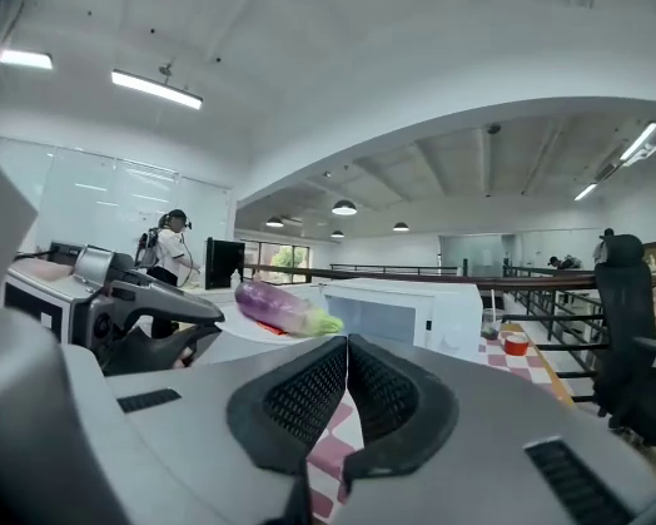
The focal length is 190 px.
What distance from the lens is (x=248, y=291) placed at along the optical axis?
243mm

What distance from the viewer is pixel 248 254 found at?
6019 millimetres

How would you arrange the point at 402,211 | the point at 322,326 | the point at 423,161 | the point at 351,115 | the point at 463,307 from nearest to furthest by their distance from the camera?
the point at 322,326 → the point at 463,307 → the point at 351,115 → the point at 423,161 → the point at 402,211

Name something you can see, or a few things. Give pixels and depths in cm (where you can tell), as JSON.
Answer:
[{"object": "person", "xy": [169, 252]}, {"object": "eggplant", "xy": [278, 303], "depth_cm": 22.7}, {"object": "small red cup", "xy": [517, 345]}, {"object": "microwave", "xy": [394, 306]}]

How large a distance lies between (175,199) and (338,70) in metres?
3.164

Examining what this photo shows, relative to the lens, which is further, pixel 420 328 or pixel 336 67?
pixel 336 67

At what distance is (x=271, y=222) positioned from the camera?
18.667 ft

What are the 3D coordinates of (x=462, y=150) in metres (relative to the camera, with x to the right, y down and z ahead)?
(2.899, -2.391, 3.056)

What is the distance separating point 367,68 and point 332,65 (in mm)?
664

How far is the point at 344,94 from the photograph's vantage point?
1.697 meters

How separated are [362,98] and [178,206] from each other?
3.149 meters

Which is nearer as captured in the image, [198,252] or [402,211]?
[198,252]

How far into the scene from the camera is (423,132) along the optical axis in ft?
3.937

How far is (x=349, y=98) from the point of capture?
1.641 metres

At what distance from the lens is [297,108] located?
2.351 m

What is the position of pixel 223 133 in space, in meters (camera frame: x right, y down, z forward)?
(-2.092, -2.405, 2.961)

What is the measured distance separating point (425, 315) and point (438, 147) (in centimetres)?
430.5

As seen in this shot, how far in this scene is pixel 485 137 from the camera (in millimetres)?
2289
